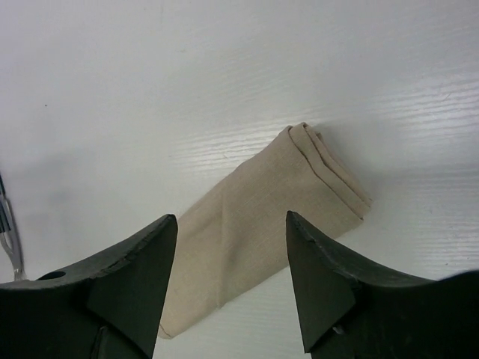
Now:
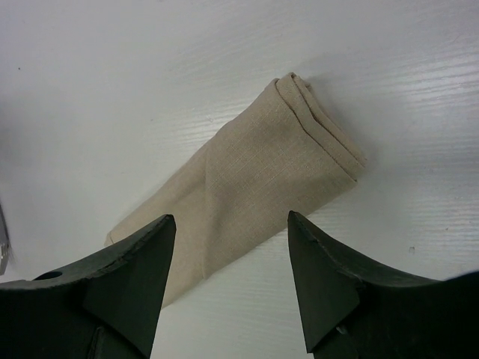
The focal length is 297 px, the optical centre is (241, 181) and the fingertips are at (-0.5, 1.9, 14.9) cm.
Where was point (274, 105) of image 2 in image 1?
[287, 150]
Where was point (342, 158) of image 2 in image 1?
[349, 199]
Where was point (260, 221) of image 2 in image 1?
[272, 253]
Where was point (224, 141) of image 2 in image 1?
[240, 180]
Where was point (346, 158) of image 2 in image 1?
[353, 198]
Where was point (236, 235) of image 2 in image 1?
[249, 267]
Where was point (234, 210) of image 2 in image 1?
[249, 243]
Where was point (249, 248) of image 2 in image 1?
[262, 279]
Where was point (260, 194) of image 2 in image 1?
[273, 229]
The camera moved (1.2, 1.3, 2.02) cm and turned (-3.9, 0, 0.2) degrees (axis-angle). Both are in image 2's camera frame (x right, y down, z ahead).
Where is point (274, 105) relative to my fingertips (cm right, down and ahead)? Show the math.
In image 1: (287, 150)
Lens distortion: small
Corrected for the turn = (287, 150) rotated by (3.9, 0, -0.2) degrees = (287, 129)
Disparity in y = 129 - 105 = 24 px
Pixels from centre = 129 - 181 = -52 px
Depth = (focal length * move down - pixels from centre * move ahead) / disparity = (297 * 1.3 - (-52) * 2.02) / 24 = (386.1 - (-105.04)) / 24 = 491.14 / 24 = 20.5 cm
Right of the camera = (x - centre x) * depth / focal length = (274 - 241) * 20.5 / 297 = 2.3 cm
Down from the camera = (y - centre y) * depth / focal length = (105 - 181) * 20.5 / 297 = -5.2 cm
Offset = (right, down, depth) - fingertips = (2.3, -5.2, 20.5) - (-0.5, 1.9, 14.9) = (2.8, -7.1, 5.6) cm
Between the fingers? no
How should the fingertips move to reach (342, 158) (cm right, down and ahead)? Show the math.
In image 1: (349, 199)
Lens distortion: small
Corrected for the turn = (349, 199) rotated by (3.9, 0, -0.2) degrees = (349, 178)
Disparity in y = 178 - 158 = 20 px
Pixels from centre = 178 - 181 = -3 px
Depth = (focal length * move down - pixels from centre * move ahead) / disparity = (297 * 1.3 - (-3) * 2.02) / 20 = (386.1 - (-6.06)) / 20 = 392.16 / 20 = 19.6 cm
Right of the camera = (x - centre x) * depth / focal length = (342 - 241) * 19.6 / 297 = 6.7 cm
Down from the camera = (y - centre y) * depth / focal length = (158 - 181) * 19.6 / 297 = -1.5 cm
Offset = (right, down, depth) - fingertips = (6.7, -1.5, 19.6) - (-0.5, 1.9, 14.9) = (7.2, -3.4, 4.7) cm
Between the fingers? no
